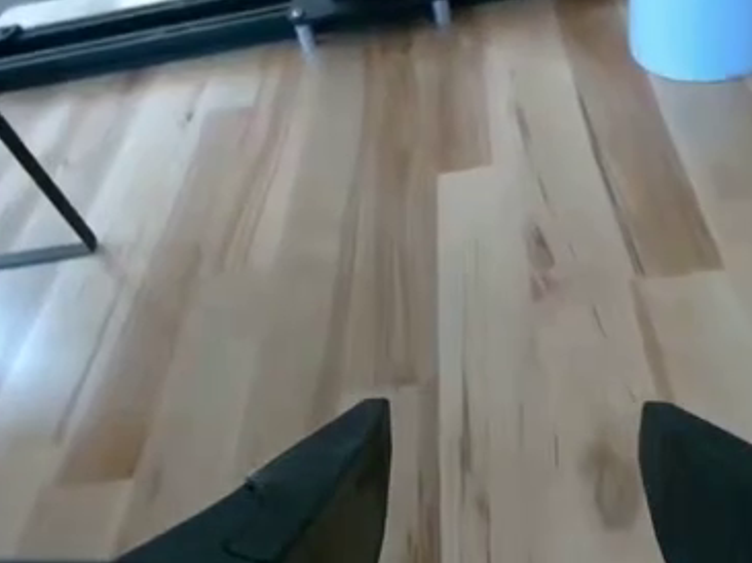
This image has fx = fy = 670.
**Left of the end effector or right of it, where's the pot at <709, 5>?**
Right

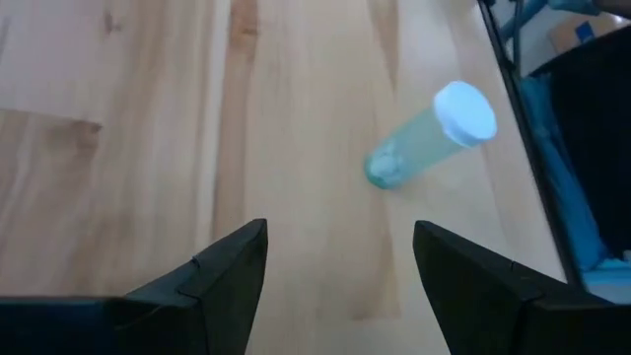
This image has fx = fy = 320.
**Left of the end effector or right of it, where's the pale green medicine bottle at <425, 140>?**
Right

